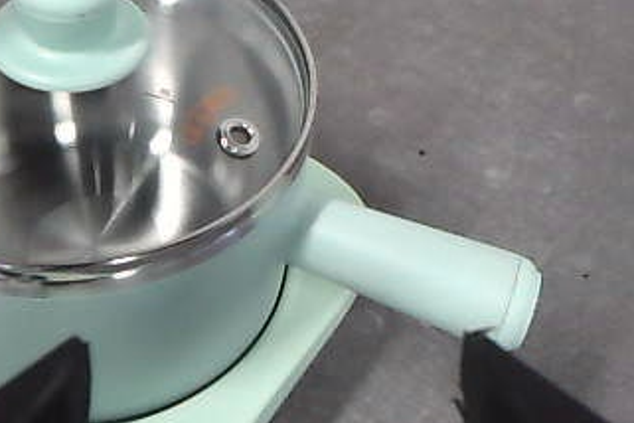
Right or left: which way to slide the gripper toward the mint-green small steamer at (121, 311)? For the mint-green small steamer at (121, 311), it's left.
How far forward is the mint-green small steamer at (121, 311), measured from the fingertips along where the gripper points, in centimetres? Approx. 12 centimetres.
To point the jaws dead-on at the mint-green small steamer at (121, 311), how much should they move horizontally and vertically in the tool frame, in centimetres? Move the gripper 4 centimetres to the left and 6 centimetres down.
